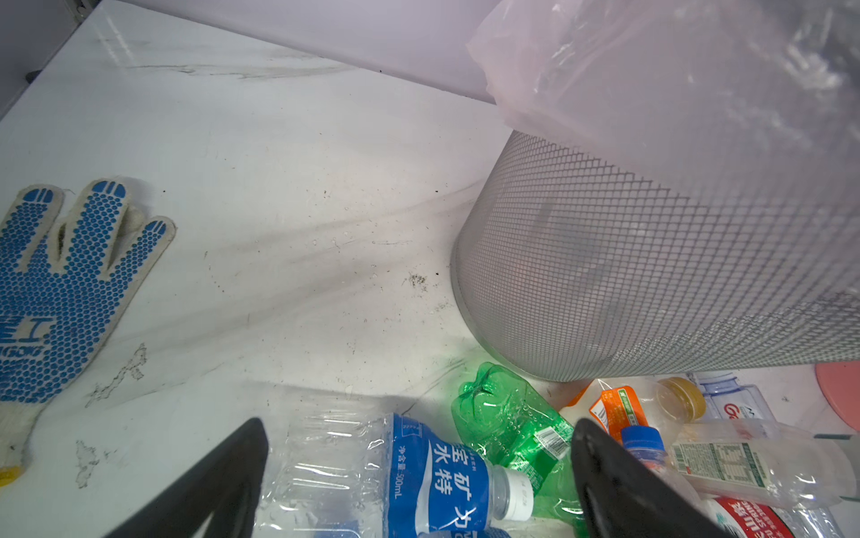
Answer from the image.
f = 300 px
Which is safer from a crop that removes the top part of the photo, the crushed green bottle near (509, 424) or the dotted glove near (67, 286)?
(1) the dotted glove
(2) the crushed green bottle
Answer:
(2) the crushed green bottle
Trimming the picture strip by strip from its top, does the crushed green bottle near (509, 424) survive longer than the dotted glove near (67, 286)?
(1) no
(2) yes
Answer:
(2) yes
If I put my fingers on the right side of the crushed green bottle near (509, 424), from the camera's view, are they between the crushed green bottle near (509, 424) and the dotted glove near (67, 286)?
(1) no
(2) yes
Answer:
(1) no
If you traced a finger across the picture starting from its right side, would it hit the dotted glove near (67, 286) after the crushed green bottle near (509, 424)?
(1) no
(2) yes
Answer:
(2) yes
